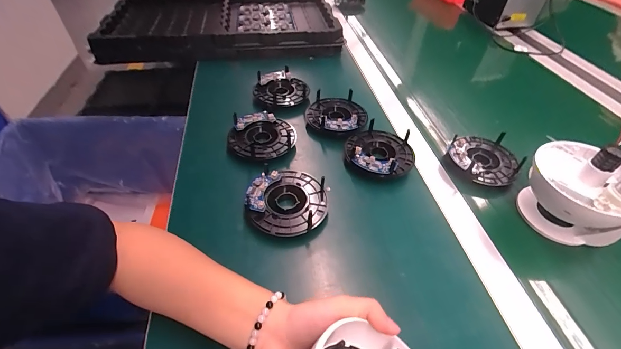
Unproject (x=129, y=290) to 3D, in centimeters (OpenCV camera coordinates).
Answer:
(-16.6, 10.6, 27.9)

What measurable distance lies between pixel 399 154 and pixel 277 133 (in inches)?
7.52

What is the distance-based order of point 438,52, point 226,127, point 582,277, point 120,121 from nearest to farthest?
point 226,127 < point 582,277 < point 120,121 < point 438,52

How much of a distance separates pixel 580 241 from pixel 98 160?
1029 mm

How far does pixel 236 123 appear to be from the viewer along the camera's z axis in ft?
1.555

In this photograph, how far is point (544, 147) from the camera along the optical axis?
39.4cm

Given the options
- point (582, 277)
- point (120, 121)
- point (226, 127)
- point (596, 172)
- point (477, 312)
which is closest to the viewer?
point (477, 312)

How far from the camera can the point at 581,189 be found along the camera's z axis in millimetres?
350

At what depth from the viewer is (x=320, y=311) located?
0.233 metres

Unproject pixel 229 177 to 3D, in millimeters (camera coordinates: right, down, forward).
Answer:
(-113, 4, 425)

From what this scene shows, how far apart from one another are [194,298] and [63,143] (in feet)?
2.599

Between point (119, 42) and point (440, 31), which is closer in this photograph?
point (119, 42)

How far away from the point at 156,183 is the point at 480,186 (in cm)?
82.8

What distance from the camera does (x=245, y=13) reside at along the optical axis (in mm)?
795

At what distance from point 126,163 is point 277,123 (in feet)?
1.915

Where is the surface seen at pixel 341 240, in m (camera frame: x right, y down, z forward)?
(0.037, 0.080, 0.370)

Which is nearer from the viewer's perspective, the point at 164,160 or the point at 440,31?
the point at 164,160

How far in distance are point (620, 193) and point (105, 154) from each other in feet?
3.342

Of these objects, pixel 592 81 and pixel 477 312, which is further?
pixel 592 81

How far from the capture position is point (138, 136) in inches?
31.36

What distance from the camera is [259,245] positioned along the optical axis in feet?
1.178

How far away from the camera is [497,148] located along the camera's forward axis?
0.482 metres

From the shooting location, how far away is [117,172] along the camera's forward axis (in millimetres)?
863
